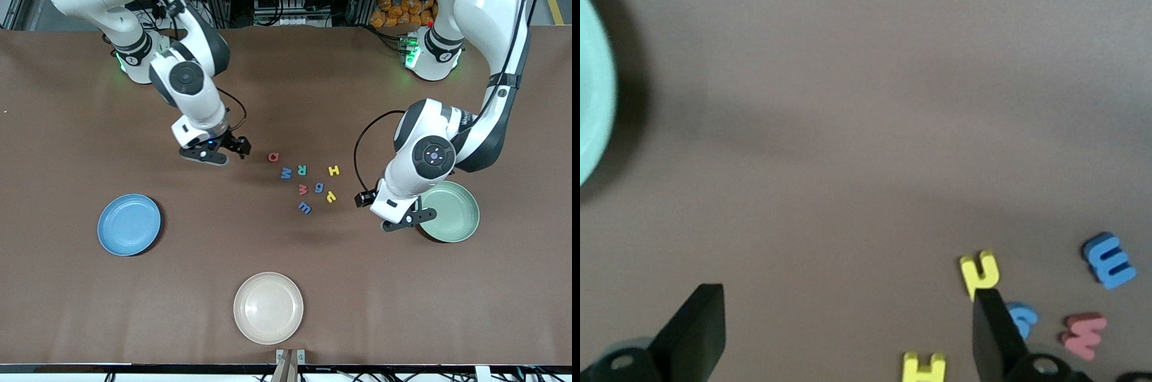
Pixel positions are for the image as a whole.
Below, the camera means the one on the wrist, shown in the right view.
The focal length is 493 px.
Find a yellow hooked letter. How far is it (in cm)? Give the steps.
Position in the image: (977, 272)
Edges: (964, 279), (998, 269)
Size in pixels = √((998 − 964)² + (279 − 269)²) = 35 px
Physical size ≈ 2.5 cm
Distance from the camera = focal length × physical size / size in pixels = 493 × 2.5 / 35 = 35.2 cm
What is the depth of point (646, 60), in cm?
31.4
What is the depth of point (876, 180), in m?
0.333
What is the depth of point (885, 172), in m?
0.331
